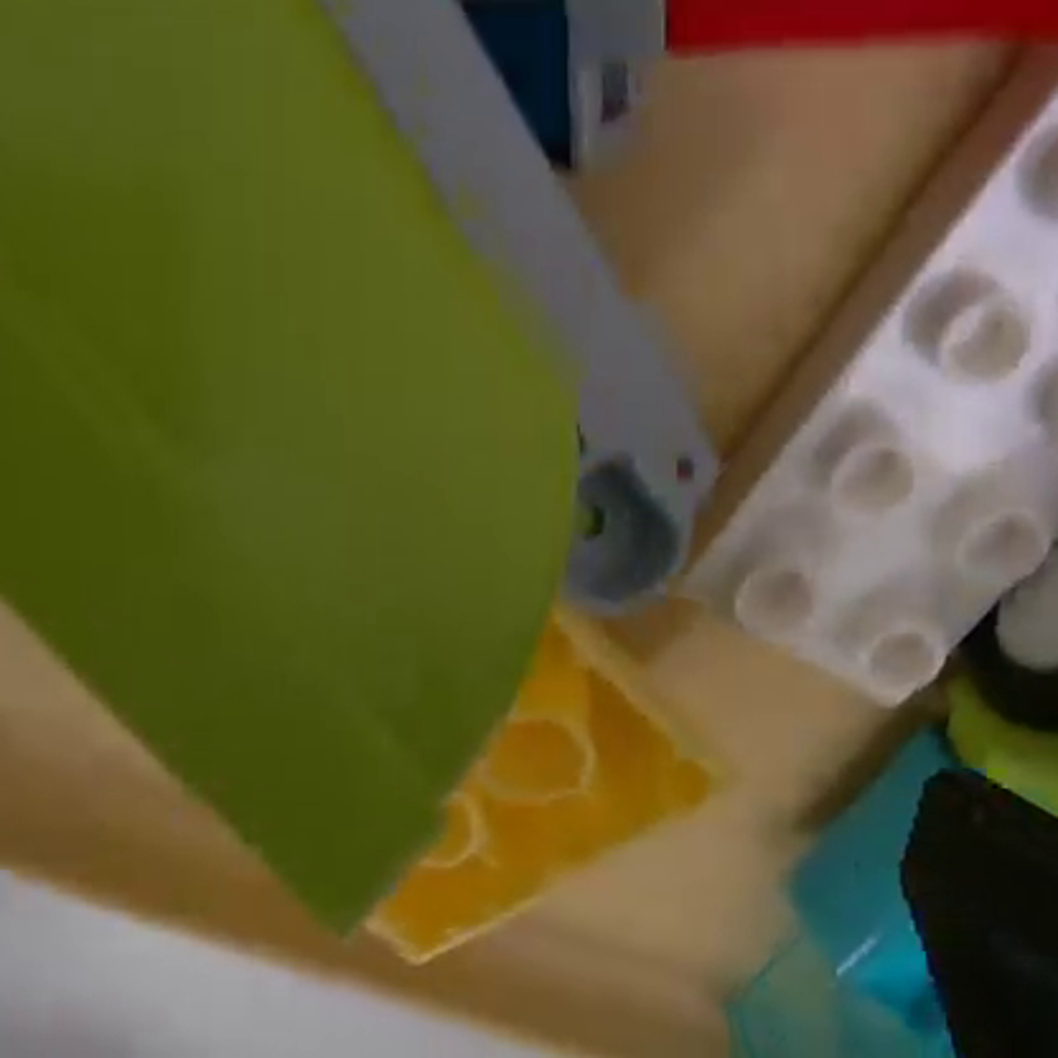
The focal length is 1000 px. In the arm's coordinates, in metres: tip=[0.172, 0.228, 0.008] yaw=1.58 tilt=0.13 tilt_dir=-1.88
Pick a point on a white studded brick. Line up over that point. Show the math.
White studded brick: pixel (977, 331)
Going straight down, the gripper lands at: (477, 622)
Error right in the picture ~ 0.049 m
Error up in the picture ~ 0.044 m
Picture right, in the arm's axes = (cos(yaw), sin(yaw)) = (cos(1.58), sin(1.58)) = (-0.009, 1.000)
Picture up, in the arm's axes = (-sin(yaw), cos(yaw)) = (-1.000, -0.009)
Move = error right * picture right + error up * picture up = 0.049 * (-0.009, 1.000) + 0.044 * (-1.000, -0.009) = (-0.044, 0.049) m
Goal = tip + move = (0.172, 0.228) + (-0.044, 0.049) = (0.128, 0.277) m
Distance to move = sqrt((-0.044)**2 + 0.049**2) = 0.066 m
Lined up already (within 0.02 m)? 0.066 >= 0.02, so no
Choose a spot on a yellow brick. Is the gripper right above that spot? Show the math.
Yellow brick: pixel (545, 799)
Going straight down, the gripper lands at: (477, 622)
Error right in the picture ~ 0.010 m
Error up in the picture ~ -0.013 m
Picture right, in the arm's axes = (cos(yaw), sin(yaw)) = (cos(1.58), sin(1.58)) = (-0.009, 1.000)
Picture up, in the arm's axes = (-sin(yaw), cos(yaw)) = (-1.000, -0.009)
Move = error right * picture right + error up * picture up = 0.010 * (-0.009, 1.000) + (-0.013) * (-1.000, -0.009) = (0.013, 0.010) m
Goal = tip + move = (0.172, 0.228) + (0.013, 0.010) = (0.185, 0.238) m
Distance to move = sqrt(0.013**2 + 0.010**2) = 0.016 m
Lined up (within 0.02 m)? 0.016 < 0.02, so yes
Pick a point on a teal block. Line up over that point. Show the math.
Teal block: pixel (850, 916)
Going straight down, the gripper lands at: (477, 622)
Error right in the picture ~ 0.050 m
Error up in the picture ~ -0.035 m
Picture right, in the arm's axes = (cos(yaw), sin(yaw)) = (cos(1.58), sin(1.58)) = (-0.009, 1.000)
Picture up, in the arm's axes = (-sin(yaw), cos(yaw)) = (-1.000, -0.009)
Move = error right * picture right + error up * picture up = 0.050 * (-0.009, 1.000) + (-0.035) * (-1.000, -0.009) = (0.035, 0.050) m
Goal = tip + move = (0.172, 0.228) + (0.035, 0.050) = (0.207, 0.278) m
Distance to move = sqrt(0.035**2 + 0.050**2) = 0.061 m
Lined up already (within 0.02 m)? 0.061 >= 0.02, so no
